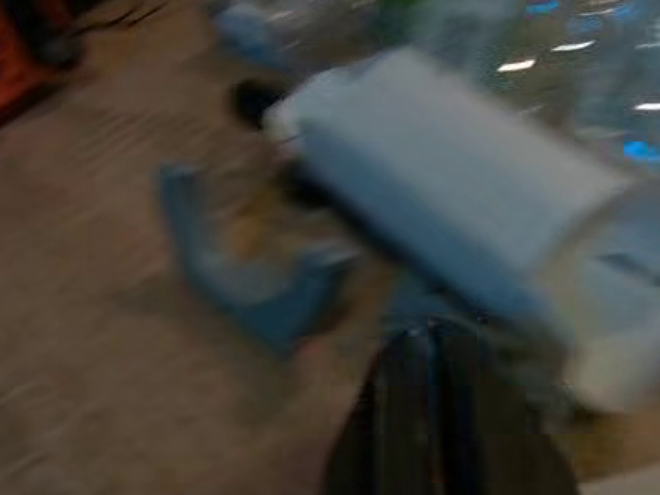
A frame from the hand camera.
The blue-grey bracket is how far from the camera? (Unit: cm)
Not visible? Then just say "n/a".
Answer: approximately 16.9 centimeters
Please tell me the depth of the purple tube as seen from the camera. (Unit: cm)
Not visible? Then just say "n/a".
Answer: n/a
Which is the more distant of point [19, 352] and point [468, 308]?
Answer: point [19, 352]
